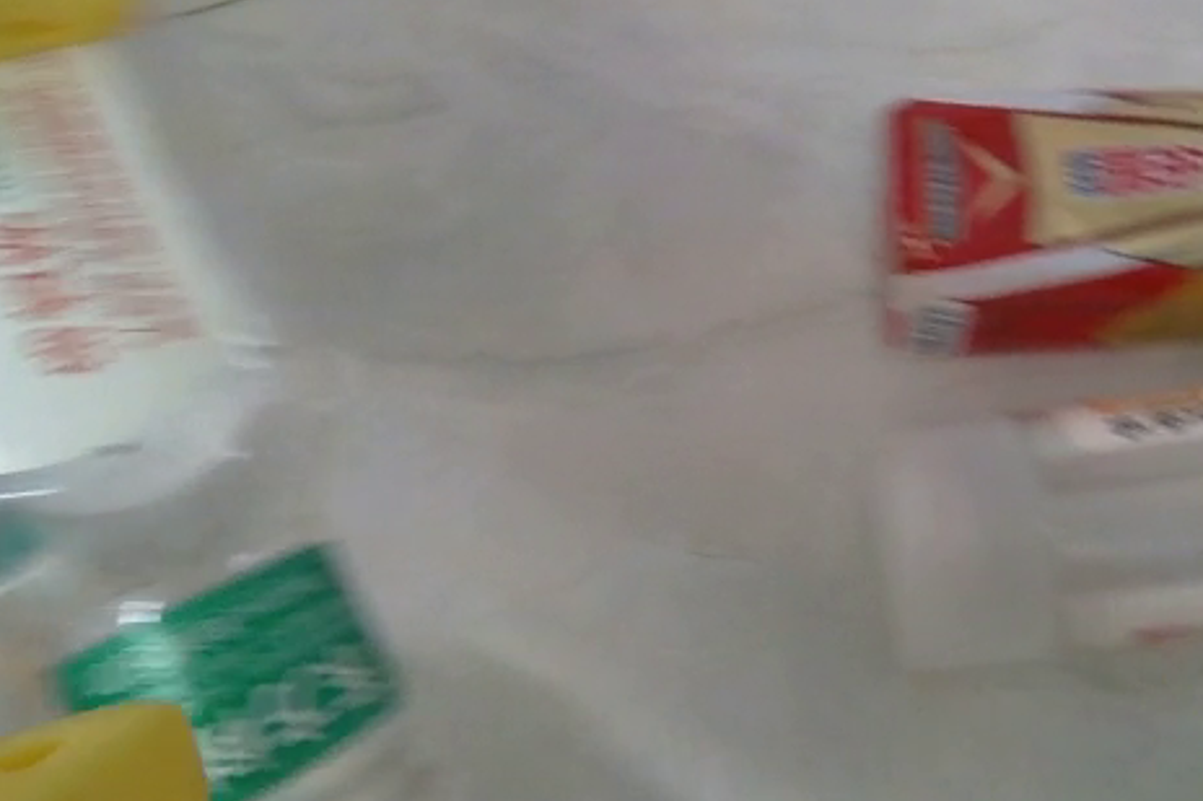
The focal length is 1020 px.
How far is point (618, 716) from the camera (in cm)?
26.3
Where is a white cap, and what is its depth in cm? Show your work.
Location: (968, 558)
Edges: (947, 428), (983, 661)
Span in pixels = √((983 − 947)² + (661 − 428)²) = 236 px
Physical span ≈ 5.4 cm
Distance = focal length × physical span ÷ span in pixels = 1020 × 5.4 ÷ 236 = 23.3 cm
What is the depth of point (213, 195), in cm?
39.9
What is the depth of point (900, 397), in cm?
30.6
